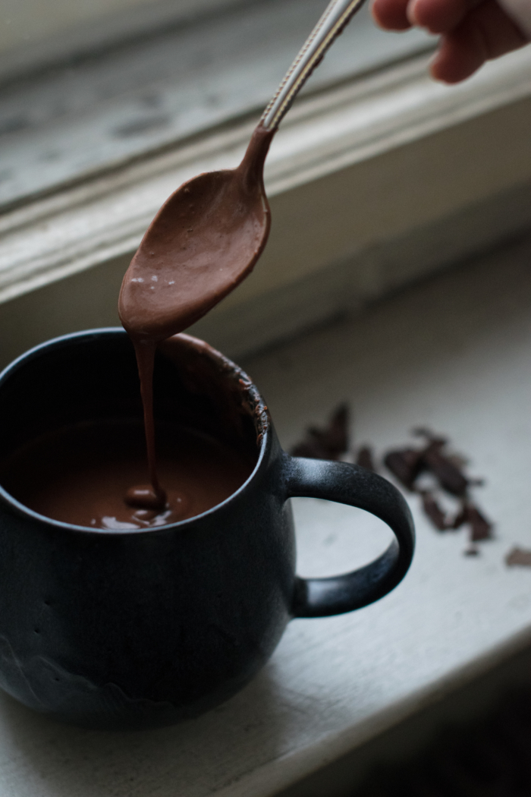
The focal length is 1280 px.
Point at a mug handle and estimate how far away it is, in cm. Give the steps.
Position in the image: (362, 499)
Edges: (343, 462), (359, 607)
Span in the image = √((359 - 343)² + (607 - 462)²) = 146 px
Actual span ≈ 4.6 cm
Depth = focal length · actual span / span in the image = 1280 · 4.6 / 146 = 40.3 cm
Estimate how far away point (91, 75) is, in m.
0.556
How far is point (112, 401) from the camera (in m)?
0.466
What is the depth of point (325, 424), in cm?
55.3
